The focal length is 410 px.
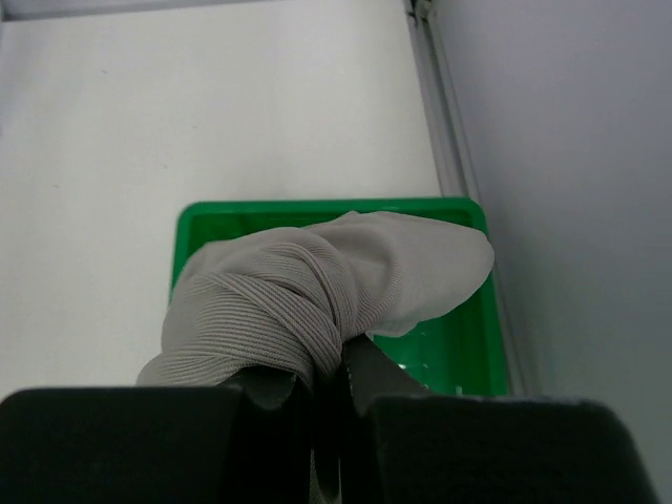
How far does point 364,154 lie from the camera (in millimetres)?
416

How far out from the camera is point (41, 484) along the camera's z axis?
0.097ft

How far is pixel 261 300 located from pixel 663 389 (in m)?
0.236

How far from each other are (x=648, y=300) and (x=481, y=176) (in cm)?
21.5

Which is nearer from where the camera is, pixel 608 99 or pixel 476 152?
pixel 608 99

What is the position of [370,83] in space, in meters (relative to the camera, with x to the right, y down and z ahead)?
(0.037, -0.186, 0.443)

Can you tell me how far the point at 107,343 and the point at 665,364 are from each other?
403mm

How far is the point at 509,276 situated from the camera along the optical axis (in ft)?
1.213

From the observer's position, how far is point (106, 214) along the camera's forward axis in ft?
1.302

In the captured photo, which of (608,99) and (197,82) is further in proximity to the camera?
(197,82)

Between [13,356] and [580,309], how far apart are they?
46.0cm

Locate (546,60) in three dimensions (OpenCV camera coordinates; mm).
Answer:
(150, -139, 290)

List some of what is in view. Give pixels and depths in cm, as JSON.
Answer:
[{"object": "bin", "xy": [462, 336], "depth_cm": 34.2}, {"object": "cloth", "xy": [316, 285], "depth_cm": 10.5}]

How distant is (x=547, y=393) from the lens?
32.3cm

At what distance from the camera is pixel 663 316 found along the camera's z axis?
0.213 m

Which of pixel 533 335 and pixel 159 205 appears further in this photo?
pixel 159 205

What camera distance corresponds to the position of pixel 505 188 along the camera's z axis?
0.365 metres

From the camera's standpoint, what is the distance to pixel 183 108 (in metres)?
0.433
